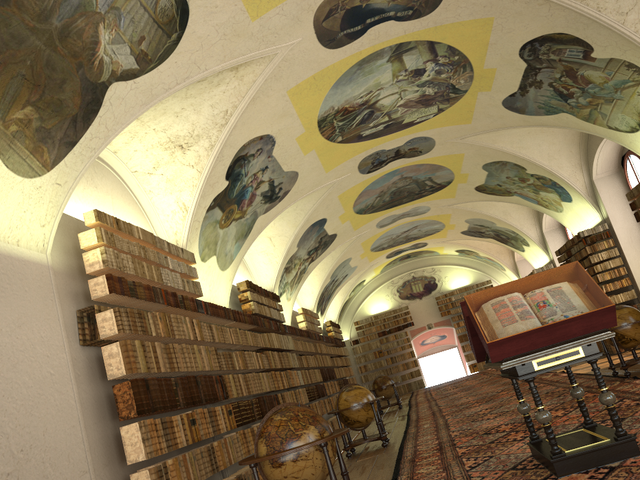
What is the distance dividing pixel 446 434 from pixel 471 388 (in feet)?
36.0

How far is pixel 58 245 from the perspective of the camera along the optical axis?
339 inches

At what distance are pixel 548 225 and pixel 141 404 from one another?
883 inches

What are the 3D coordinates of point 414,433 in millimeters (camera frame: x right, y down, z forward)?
(2056, 4225, 13229)

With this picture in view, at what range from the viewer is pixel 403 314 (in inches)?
1418

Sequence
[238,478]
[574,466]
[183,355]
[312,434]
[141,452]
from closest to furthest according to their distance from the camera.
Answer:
1. [574,466]
2. [312,434]
3. [141,452]
4. [238,478]
5. [183,355]

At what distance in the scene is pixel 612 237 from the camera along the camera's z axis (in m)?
19.1

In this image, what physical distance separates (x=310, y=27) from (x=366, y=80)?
292 cm

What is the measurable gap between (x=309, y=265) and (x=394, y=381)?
1471 centimetres

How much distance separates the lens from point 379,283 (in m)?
37.4

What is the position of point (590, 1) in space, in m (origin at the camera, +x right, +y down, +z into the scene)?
(4.86, -4.30, 11.09)

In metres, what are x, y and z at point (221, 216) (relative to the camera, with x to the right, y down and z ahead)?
(-2.25, -0.52, 13.87)

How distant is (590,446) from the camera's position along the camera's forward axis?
5896 mm

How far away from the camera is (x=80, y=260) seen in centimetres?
910

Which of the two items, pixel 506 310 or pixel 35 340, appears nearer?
pixel 506 310

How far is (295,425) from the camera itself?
21.1 feet

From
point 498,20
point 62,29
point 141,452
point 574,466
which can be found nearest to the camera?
point 574,466

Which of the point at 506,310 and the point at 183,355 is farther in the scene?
the point at 183,355

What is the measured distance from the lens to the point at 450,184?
889 inches

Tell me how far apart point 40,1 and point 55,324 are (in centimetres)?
383

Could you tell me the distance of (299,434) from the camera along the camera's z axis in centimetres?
636

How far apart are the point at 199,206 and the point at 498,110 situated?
8305mm

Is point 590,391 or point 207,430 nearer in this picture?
point 207,430
